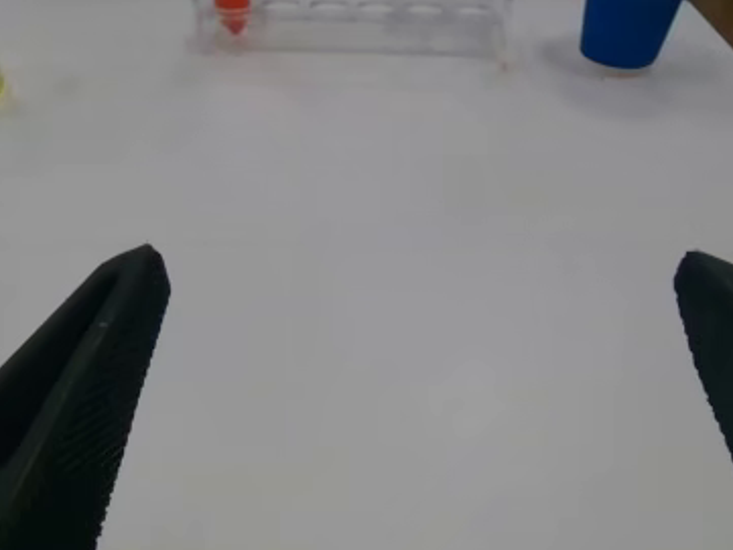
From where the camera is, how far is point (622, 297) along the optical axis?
32.5 centimetres

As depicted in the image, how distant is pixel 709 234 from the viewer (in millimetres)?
362

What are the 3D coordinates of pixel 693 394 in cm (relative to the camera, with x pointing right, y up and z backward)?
(14.1, -5.2, -27.9)

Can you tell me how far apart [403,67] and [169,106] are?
0.577ft

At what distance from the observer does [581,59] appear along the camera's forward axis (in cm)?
52.5

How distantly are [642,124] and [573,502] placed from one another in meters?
0.302

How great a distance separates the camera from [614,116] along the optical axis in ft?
1.507

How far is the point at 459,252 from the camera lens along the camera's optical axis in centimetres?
34.9

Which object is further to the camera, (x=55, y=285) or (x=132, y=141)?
(x=132, y=141)

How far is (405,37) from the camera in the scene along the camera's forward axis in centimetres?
53.9

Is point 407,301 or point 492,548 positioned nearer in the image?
point 492,548

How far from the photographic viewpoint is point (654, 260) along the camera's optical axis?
1.133 ft

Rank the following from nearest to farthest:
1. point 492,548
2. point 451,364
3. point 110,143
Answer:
point 492,548 → point 451,364 → point 110,143

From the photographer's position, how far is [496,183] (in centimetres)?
39.6

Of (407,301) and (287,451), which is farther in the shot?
(407,301)

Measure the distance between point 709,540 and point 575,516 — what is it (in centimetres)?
4.8

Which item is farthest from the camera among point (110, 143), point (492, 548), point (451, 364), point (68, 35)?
point (68, 35)

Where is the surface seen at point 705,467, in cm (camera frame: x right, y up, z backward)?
(13.3, -7.6, -25.3)

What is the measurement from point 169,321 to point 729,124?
391mm

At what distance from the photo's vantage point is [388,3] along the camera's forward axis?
1.935 ft

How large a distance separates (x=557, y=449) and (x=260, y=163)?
247mm

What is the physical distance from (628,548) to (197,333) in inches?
7.79

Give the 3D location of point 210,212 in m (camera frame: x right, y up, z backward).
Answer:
(-0.087, 0.035, -0.371)
